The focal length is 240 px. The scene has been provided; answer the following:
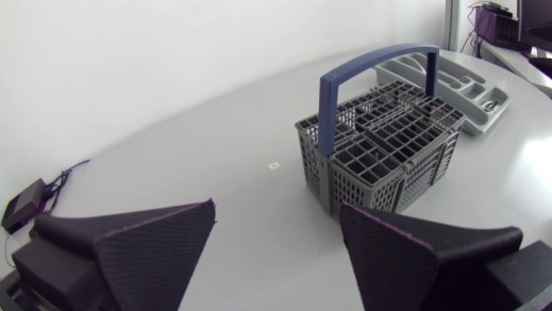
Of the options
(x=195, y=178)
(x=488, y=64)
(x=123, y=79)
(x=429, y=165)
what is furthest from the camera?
(x=488, y=64)

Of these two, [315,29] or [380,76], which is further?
[315,29]

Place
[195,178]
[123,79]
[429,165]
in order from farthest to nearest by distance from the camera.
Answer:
[123,79] → [195,178] → [429,165]

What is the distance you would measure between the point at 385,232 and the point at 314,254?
0.26 meters

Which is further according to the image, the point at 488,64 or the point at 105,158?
the point at 488,64

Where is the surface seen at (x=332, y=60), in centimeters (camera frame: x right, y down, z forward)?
(20.2, -34.4, 80.8)

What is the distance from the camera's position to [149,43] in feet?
1.76

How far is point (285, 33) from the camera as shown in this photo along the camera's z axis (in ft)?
2.32

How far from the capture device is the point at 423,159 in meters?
0.24

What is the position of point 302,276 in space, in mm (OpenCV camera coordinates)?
(32, 154, 278)

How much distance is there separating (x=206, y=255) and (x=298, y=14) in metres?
0.72

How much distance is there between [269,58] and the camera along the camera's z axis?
73.0 centimetres

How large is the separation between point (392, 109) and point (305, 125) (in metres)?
0.13

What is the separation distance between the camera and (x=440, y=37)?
43.40 inches

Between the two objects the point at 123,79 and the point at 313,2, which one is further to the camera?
the point at 313,2

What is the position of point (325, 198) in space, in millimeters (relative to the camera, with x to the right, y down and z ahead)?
(66, 58, 313)

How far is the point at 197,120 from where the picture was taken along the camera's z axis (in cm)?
62.9

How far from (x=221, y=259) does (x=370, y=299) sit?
28.9 centimetres

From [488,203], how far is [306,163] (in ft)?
1.04

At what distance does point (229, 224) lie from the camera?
14.21 inches

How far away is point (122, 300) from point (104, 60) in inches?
26.78

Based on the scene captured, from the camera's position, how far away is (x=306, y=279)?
0.897 ft

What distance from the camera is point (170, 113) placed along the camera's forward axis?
67.4 cm
